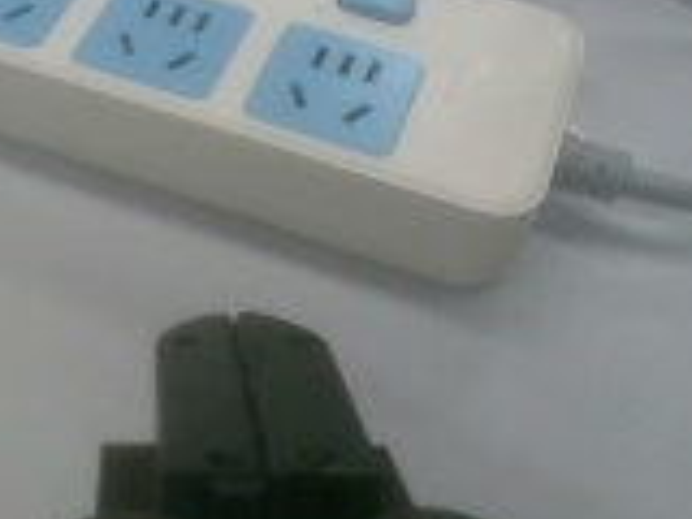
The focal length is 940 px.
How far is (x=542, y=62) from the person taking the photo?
23.6 centimetres

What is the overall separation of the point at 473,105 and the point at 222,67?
5.7 centimetres

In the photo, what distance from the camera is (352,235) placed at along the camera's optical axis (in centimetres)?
22.1

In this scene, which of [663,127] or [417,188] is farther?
[663,127]

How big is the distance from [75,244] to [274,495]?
0.151 m

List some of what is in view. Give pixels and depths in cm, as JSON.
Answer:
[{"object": "white power strip", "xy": [231, 62], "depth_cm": 21.9}]

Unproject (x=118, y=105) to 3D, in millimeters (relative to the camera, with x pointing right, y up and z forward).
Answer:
(-51, 35, 210)

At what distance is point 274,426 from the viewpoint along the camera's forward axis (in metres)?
0.088

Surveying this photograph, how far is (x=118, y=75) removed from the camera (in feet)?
0.693

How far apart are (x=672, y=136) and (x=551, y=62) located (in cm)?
5.4

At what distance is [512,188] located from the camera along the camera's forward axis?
0.211 m

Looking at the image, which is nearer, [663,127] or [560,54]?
[560,54]

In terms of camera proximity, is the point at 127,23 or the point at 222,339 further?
the point at 127,23

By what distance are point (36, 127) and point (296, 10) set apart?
6.9cm

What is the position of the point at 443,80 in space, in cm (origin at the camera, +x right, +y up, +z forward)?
(2.1, 4.1, 22.7)

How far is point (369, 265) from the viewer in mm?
228

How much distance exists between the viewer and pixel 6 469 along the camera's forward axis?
0.180 metres

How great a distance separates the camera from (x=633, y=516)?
0.663 ft
